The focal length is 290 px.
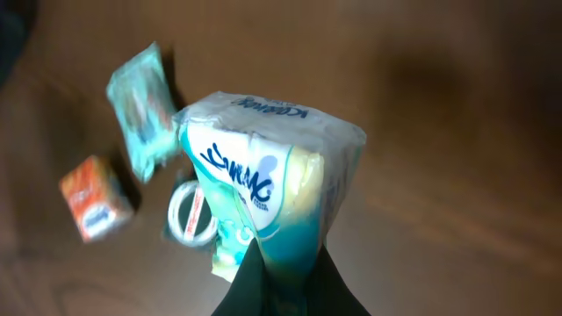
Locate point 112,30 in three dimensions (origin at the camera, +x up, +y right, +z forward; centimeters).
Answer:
(15.7, -20.5, 34.9)

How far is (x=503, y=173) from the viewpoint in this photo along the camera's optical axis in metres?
0.225

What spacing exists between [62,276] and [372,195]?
35.8cm

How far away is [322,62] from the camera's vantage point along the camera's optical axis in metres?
0.274

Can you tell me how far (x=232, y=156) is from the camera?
0.080 m

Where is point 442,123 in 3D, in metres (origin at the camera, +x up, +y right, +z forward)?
(0.029, 0.139, 0.241)

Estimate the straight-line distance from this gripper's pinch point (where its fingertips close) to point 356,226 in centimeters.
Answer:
17.2

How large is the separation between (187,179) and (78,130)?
182mm

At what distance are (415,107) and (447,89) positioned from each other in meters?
0.030

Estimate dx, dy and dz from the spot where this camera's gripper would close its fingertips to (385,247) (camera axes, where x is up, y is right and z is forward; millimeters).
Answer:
(-43, 91, 147)

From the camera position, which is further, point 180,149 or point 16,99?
point 16,99

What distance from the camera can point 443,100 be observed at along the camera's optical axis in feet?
0.795

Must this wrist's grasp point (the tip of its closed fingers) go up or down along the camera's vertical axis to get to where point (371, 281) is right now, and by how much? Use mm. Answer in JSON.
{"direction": "down", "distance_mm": 71}

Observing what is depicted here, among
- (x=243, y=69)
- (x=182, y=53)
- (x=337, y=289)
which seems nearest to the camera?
(x=337, y=289)

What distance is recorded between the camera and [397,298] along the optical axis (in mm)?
235

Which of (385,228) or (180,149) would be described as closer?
(385,228)

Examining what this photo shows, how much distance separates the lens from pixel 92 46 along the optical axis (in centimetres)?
35.5

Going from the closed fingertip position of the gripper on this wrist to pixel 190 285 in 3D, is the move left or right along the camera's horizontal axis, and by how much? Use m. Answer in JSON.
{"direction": "left", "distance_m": 0.088}

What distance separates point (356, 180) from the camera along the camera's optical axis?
0.834ft

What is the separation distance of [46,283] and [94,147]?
0.171 meters

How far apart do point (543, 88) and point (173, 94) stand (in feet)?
1.113

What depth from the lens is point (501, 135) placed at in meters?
0.228

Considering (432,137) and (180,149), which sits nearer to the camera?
(432,137)

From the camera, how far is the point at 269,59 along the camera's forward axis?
289mm

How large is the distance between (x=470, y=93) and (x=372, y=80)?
80 mm

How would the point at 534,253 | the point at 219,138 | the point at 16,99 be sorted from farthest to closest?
the point at 16,99
the point at 534,253
the point at 219,138

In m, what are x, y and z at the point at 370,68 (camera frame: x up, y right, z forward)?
(0.081, 0.084, 0.261)
